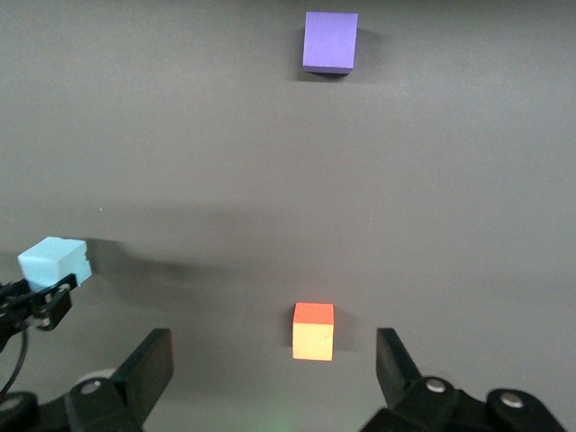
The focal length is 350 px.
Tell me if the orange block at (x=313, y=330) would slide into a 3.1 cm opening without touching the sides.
Nope.

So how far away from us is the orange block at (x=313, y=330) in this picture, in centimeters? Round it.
Approx. 52 cm.

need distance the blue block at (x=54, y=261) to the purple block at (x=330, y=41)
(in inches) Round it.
Approx. 19 in.

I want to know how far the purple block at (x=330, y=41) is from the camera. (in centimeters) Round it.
Approx. 41 cm.

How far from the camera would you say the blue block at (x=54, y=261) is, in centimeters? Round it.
Approx. 49 cm.

